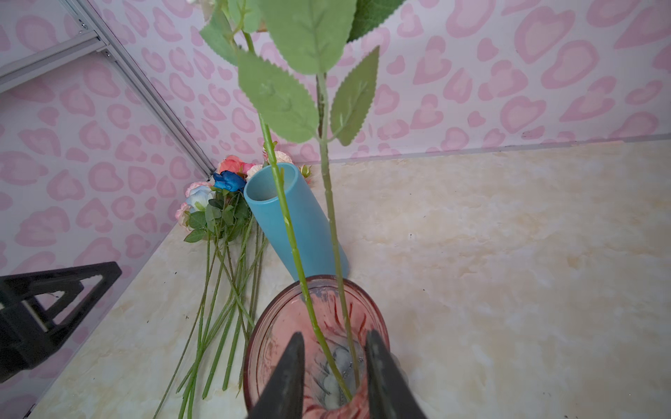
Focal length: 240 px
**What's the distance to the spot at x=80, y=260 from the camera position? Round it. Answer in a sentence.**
From the lens, the spot at x=80, y=260 is about 55 centimeters away.

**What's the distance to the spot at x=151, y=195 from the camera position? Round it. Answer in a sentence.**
From the lens, the spot at x=151, y=195 is about 69 centimeters away.

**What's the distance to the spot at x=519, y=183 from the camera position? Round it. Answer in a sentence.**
From the lens, the spot at x=519, y=183 is about 43 centimeters away.

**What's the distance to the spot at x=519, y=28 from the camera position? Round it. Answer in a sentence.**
From the lens, the spot at x=519, y=28 is about 38 centimeters away.

